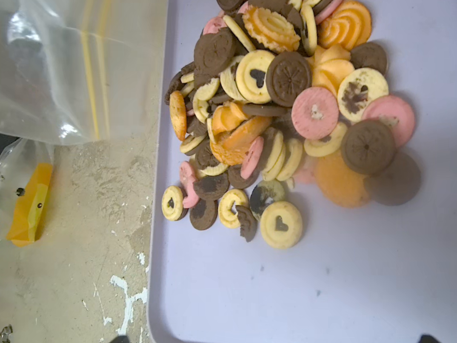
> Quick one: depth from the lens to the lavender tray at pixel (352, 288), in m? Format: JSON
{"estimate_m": 0.172}
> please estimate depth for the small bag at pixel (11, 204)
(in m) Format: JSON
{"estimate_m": 0.398}
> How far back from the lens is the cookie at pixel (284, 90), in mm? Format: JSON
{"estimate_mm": 182}
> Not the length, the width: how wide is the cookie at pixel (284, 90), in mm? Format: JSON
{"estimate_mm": 31}
